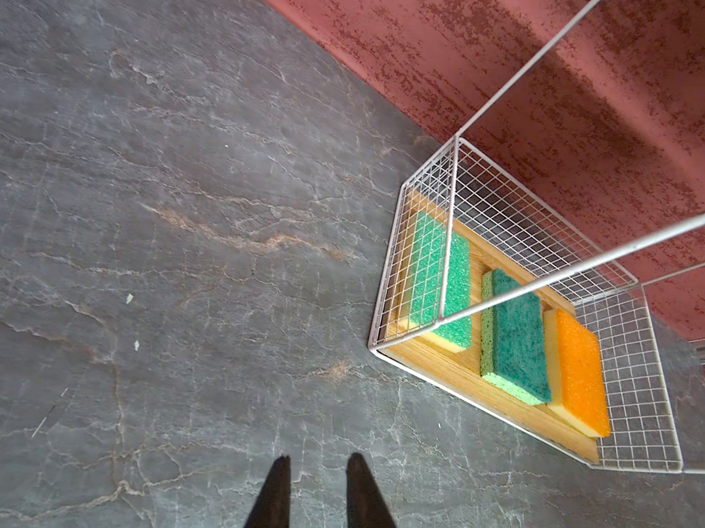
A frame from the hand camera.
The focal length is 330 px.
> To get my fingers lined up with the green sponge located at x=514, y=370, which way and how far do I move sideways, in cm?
Probably 18.5 centimetres to the right.
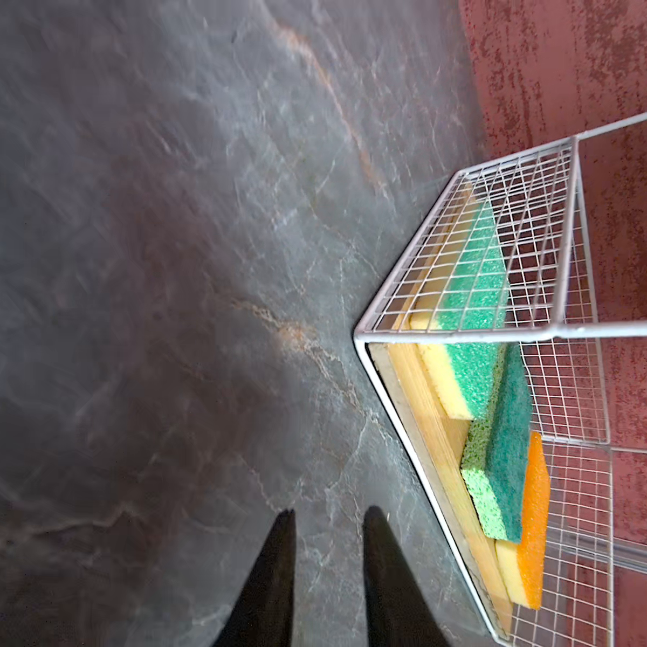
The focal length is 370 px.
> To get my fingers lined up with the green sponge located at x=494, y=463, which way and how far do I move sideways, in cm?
Probably 10.0 centimetres to the right.
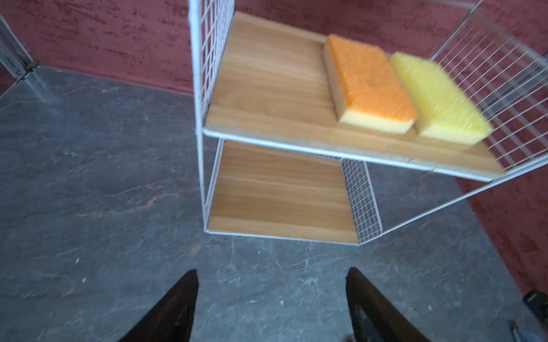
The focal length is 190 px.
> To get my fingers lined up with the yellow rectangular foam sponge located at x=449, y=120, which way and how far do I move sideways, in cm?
Probably 17.2 centimetres to the right.
